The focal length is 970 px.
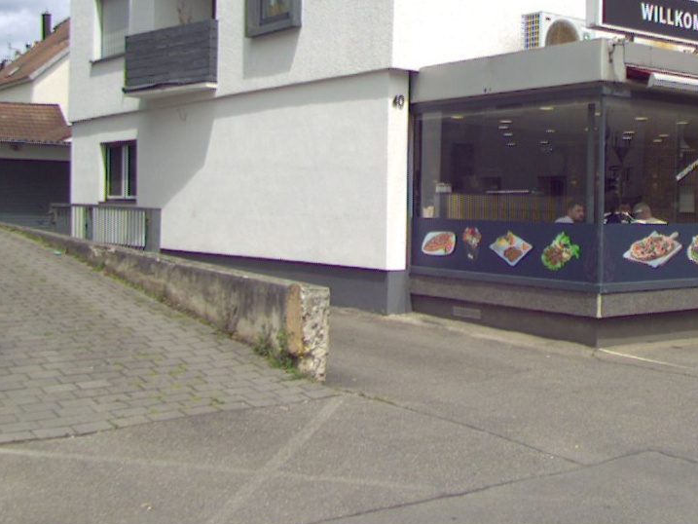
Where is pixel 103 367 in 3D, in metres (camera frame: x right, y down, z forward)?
(-1.78, 0.73, 7.15)

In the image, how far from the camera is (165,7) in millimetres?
17242

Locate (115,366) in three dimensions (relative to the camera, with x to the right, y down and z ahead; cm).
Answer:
(-171, 74, 720)

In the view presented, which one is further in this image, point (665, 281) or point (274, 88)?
point (274, 88)

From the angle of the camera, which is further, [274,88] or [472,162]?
[472,162]

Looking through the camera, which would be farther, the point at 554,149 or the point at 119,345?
the point at 554,149

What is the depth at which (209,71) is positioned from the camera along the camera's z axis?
15169 millimetres

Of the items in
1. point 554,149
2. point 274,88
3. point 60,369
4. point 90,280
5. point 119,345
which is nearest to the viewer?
point 60,369

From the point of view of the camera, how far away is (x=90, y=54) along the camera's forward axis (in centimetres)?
1948

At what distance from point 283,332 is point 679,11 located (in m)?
5.87

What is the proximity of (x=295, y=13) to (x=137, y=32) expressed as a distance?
4403 millimetres

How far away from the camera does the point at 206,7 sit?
17.7 m

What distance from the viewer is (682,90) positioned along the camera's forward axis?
34.5 ft

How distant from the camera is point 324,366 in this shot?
762 cm

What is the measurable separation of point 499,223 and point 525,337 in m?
1.35

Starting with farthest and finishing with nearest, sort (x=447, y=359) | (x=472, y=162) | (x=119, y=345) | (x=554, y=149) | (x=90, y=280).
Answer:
(x=554, y=149) > (x=472, y=162) > (x=90, y=280) > (x=447, y=359) > (x=119, y=345)

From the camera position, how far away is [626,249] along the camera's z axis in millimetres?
9985

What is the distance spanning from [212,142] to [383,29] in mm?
4685

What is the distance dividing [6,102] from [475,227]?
148 feet

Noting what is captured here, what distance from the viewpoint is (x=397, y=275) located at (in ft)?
39.6

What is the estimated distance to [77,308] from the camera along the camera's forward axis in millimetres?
8843

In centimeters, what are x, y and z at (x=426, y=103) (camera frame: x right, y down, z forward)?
(97, -190, 1195)

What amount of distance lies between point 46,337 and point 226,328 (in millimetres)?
1467
